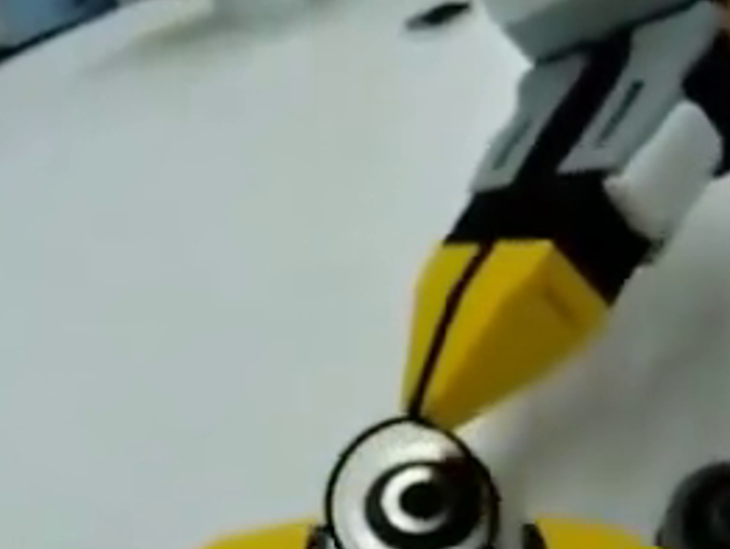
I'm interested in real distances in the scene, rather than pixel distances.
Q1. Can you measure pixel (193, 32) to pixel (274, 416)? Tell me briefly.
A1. Straight line: 72.5 centimeters.

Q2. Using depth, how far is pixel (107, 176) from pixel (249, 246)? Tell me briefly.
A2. 17.4 centimeters

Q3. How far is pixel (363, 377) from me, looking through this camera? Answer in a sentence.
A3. The camera is 21.3 centimeters from pixel (363, 377).

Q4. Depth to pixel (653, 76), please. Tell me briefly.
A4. Looks like 13.5 centimeters.

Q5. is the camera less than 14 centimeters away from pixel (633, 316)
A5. No

